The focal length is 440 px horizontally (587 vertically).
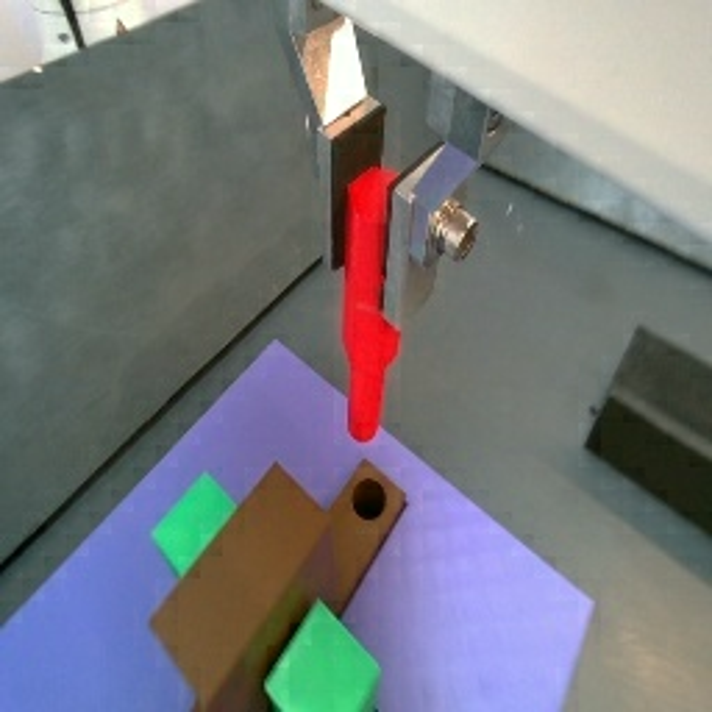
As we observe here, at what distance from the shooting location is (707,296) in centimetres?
41.8

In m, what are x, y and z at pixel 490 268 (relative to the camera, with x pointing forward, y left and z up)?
(0.446, -0.147, 0.070)

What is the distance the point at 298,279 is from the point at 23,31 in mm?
648

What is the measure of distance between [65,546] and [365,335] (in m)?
0.265

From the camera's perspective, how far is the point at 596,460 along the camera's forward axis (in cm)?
32.5

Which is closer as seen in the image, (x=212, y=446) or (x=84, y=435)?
(x=212, y=446)

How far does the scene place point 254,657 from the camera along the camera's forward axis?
5.81 inches

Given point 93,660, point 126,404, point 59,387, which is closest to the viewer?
point 93,660

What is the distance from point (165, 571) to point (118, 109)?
0.276 metres

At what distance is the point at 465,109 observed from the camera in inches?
3.67

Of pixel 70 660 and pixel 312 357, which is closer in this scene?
pixel 70 660

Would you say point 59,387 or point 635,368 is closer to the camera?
point 59,387

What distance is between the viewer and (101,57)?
0.342m

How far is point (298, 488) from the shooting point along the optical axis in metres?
0.167

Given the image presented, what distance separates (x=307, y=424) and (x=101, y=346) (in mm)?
172

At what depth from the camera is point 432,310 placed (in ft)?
1.360

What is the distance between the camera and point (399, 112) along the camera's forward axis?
52.2cm

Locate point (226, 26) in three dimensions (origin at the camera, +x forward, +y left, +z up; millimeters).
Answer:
(403, 113, 233)

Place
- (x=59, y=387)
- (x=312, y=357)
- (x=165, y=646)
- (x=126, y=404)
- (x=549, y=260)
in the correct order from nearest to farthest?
(x=165, y=646) < (x=59, y=387) < (x=126, y=404) < (x=312, y=357) < (x=549, y=260)

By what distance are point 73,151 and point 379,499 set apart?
297mm

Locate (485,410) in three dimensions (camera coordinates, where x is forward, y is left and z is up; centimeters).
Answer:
(35.1, -11.1, -3.1)

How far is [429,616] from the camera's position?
218mm

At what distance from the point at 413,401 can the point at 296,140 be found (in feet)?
0.764
